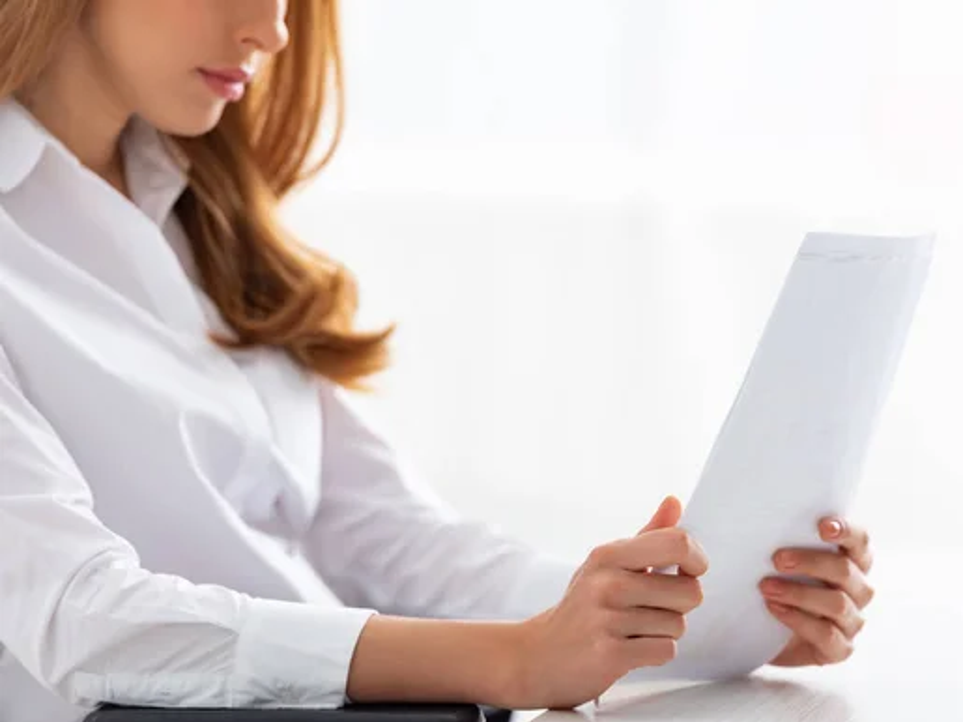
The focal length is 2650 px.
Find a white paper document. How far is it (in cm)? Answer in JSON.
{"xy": [795, 436], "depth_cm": 156.7}
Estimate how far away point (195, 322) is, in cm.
195.9
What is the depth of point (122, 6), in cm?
186.5
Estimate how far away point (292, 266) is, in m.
2.116
